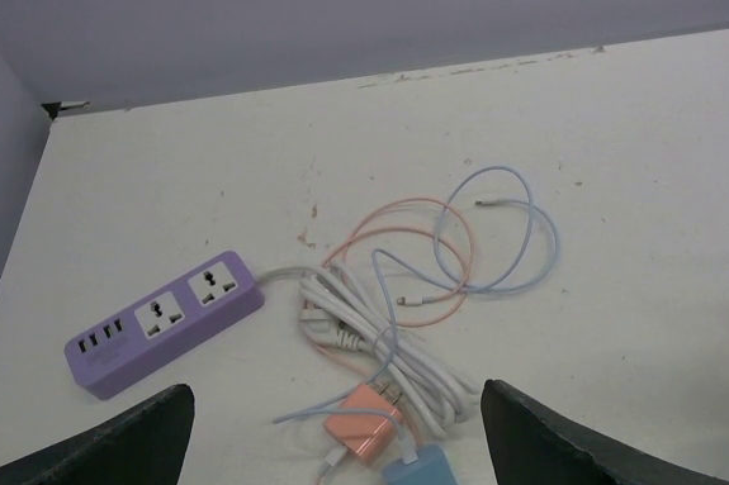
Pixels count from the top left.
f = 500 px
In a horizontally flipped copy of this photo, which side of the purple strip at (166, 323) would the orange charger at (364, 432) be on: left or right?
left

Which horizontal direction in the camera image points from the orange charger at (364, 432) toward the purple strip at (166, 323): right or left?
left

